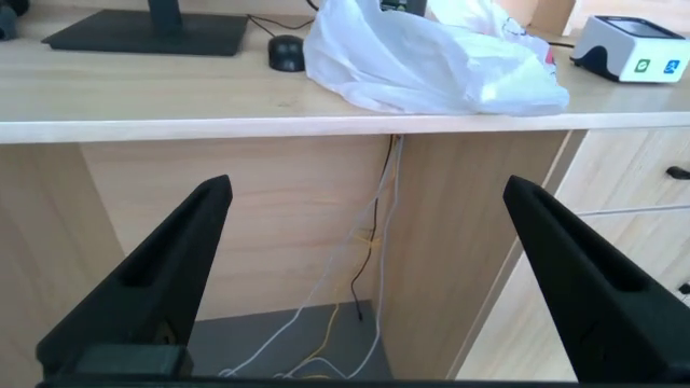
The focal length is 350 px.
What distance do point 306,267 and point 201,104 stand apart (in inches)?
32.81

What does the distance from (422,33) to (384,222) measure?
0.776 meters

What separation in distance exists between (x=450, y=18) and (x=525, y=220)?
0.468m

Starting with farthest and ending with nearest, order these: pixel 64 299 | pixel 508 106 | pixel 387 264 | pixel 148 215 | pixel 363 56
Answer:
pixel 387 264
pixel 148 215
pixel 64 299
pixel 363 56
pixel 508 106

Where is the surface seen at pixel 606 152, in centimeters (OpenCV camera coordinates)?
(33.4, -6.1, 43.3)

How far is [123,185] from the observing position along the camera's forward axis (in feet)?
2.697

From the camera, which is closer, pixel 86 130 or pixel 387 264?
pixel 86 130

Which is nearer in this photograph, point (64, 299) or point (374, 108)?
point (374, 108)

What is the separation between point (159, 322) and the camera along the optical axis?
0.252 ft

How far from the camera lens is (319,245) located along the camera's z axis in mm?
1058

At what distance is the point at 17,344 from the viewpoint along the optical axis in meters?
0.586

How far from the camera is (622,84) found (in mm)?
470

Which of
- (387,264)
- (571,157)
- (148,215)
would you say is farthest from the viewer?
(387,264)

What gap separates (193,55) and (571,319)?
0.498 m

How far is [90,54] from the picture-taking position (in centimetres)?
43.6

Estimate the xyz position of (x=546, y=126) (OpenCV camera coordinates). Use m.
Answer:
(0.225, -0.082, 0.379)

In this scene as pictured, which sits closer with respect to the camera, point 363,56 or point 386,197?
point 363,56

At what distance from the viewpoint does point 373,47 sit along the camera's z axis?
1.064 ft

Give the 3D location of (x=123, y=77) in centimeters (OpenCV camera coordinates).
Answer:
(-24.0, -13.7, 38.1)

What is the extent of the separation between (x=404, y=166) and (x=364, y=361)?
64.1cm

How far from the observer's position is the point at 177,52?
0.454m

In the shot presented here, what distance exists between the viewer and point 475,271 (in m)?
0.614

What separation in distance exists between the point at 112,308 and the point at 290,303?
1185mm
